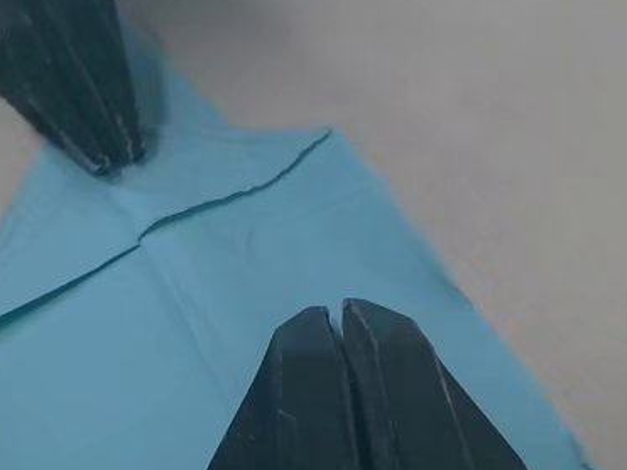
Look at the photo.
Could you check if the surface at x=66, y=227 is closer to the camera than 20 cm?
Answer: yes
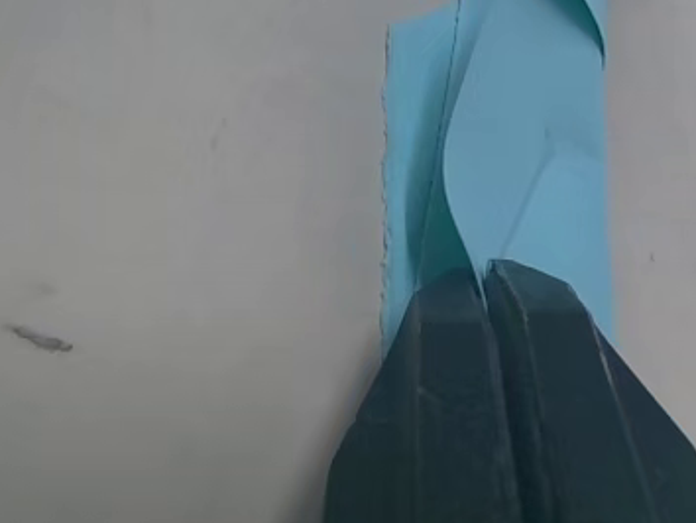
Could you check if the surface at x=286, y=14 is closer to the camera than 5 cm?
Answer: no
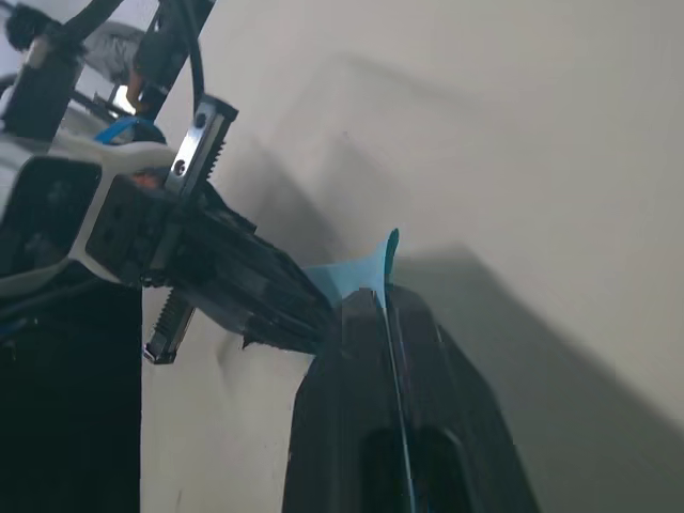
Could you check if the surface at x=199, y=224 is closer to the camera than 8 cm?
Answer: no
